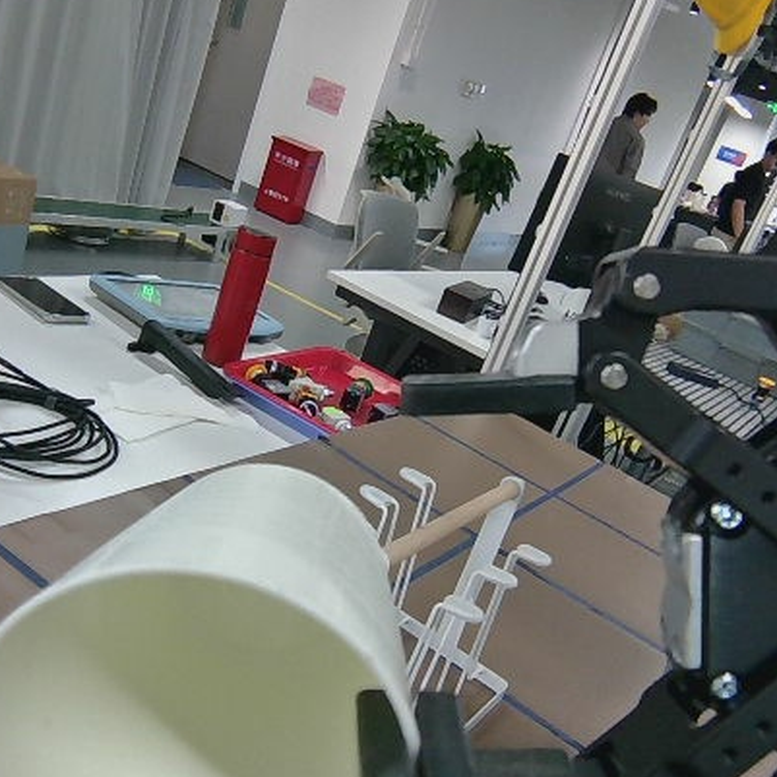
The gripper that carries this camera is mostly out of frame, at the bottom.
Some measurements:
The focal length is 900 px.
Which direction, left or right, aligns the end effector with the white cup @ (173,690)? left
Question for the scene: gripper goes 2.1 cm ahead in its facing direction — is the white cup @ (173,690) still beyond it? Yes
